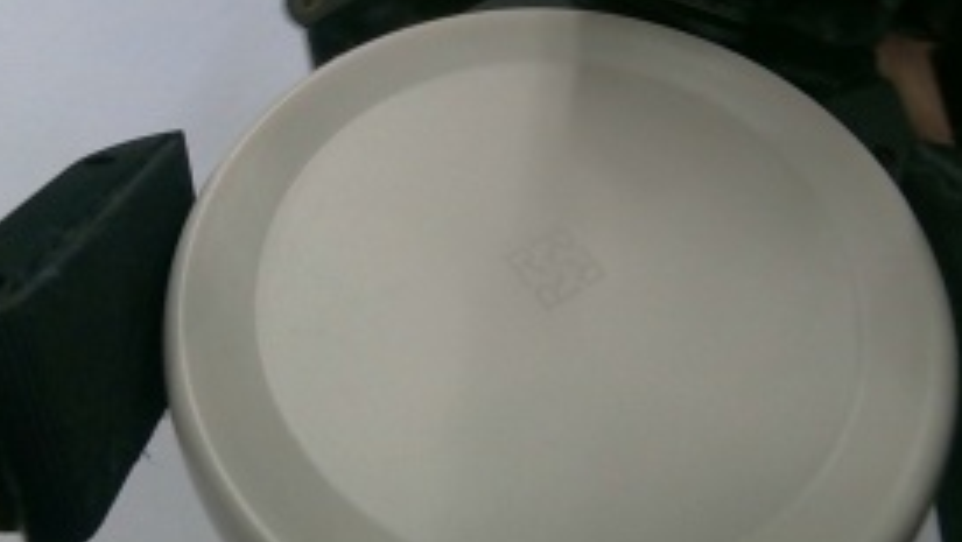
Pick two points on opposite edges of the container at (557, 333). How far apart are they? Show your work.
Actual size ~ 7.9 cm
Edges: (166, 335), (953, 335)
Size in the image = 953 - 166 = 787 px
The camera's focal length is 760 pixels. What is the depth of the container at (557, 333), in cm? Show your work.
Distance from the camera = focal length * actual size / size in the image = 760 * 7.9 / 787 = 7.6 cm
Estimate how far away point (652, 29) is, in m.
0.097
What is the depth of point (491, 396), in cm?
7.4
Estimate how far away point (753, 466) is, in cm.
7.0
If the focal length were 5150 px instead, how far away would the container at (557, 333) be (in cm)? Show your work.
Distance from the camera = focal length * actual size / size in the image = 5150 * 7.9 / 787 = 51.7 cm
